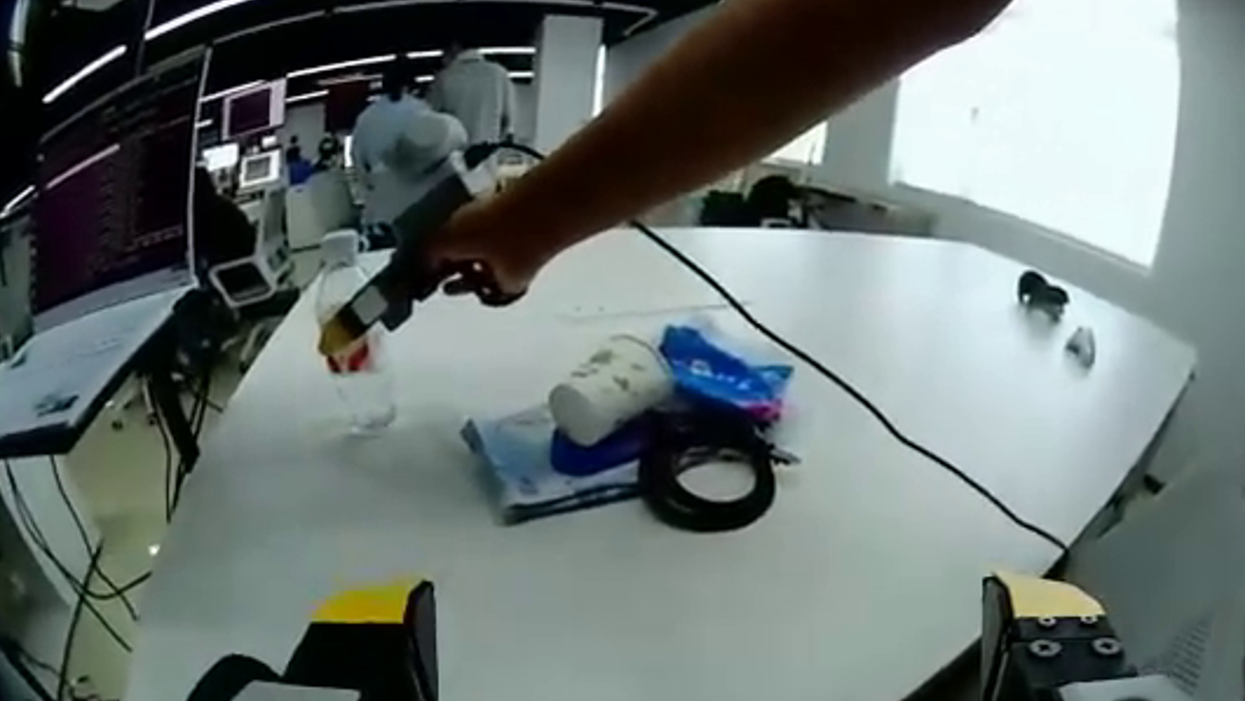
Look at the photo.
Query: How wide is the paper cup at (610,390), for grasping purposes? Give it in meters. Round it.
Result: A grasp on the paper cup at (610,390) requires a jaw opening of about 0.06 m.
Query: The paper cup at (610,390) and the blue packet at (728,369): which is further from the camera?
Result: Between the paper cup at (610,390) and the blue packet at (728,369), the greater distance from the camera belongs to the blue packet.
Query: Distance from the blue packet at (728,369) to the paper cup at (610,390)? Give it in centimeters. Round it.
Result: The distance of the paper cup at (610,390) from the blue packet at (728,369) is about 14 cm.
